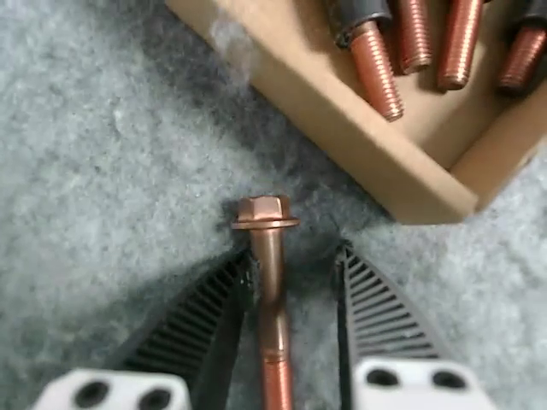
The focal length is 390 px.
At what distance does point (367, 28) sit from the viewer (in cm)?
11.0

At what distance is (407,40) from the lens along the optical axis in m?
0.114

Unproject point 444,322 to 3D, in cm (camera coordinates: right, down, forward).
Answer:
(5.2, 3.5, 11.7)

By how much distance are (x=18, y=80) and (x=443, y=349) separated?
0.145 m

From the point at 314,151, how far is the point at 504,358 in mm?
85

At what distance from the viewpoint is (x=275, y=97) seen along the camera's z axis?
0.110 metres

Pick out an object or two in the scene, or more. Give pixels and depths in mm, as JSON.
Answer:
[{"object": "copper-coloured hex-flange bolt", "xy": [269, 291], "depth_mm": 108}, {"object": "grey felt desk", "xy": [103, 171], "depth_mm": 122}, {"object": "brown cardboard box", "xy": [342, 102], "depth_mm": 82}]

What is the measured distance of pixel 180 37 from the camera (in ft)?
0.408

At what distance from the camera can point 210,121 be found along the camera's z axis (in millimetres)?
122

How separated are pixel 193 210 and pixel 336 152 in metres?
0.047

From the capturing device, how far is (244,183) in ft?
0.396

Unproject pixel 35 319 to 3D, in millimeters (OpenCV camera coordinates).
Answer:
(-74, 35, 120)

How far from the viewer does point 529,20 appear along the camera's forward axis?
0.111 meters

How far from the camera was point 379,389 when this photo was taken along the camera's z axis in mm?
72

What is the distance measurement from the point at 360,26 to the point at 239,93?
41 millimetres
